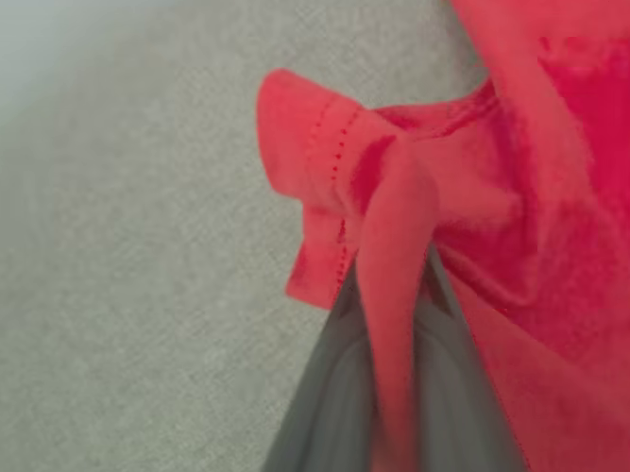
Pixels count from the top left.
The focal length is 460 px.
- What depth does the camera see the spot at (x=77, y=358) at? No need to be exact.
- About 10 in
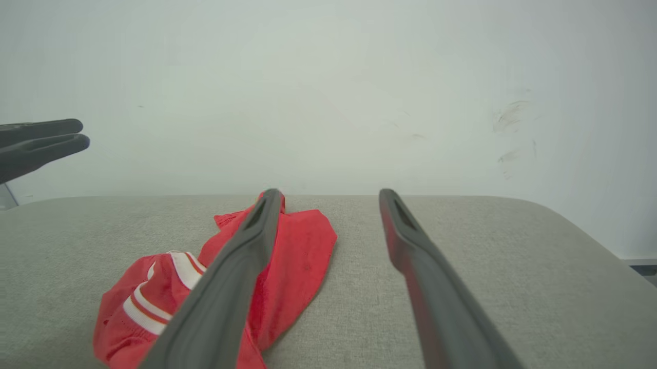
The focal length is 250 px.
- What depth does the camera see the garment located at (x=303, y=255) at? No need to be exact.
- About 10 in
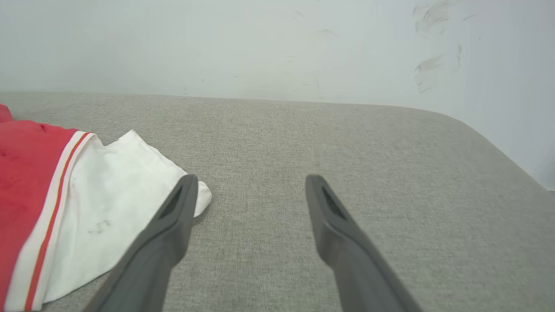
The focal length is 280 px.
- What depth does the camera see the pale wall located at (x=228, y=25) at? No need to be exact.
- About 20 in
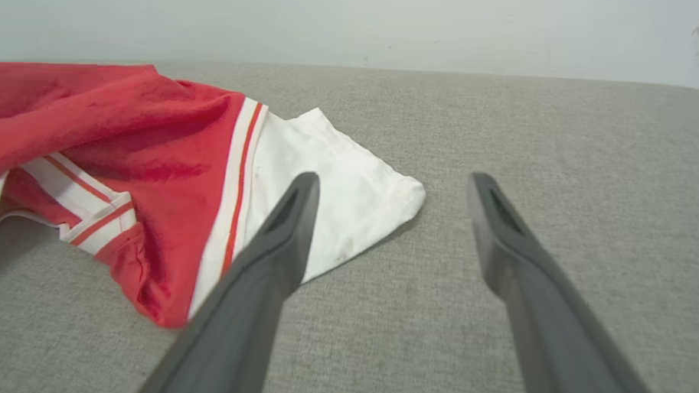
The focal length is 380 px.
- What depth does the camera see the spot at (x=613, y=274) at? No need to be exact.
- About 7 in
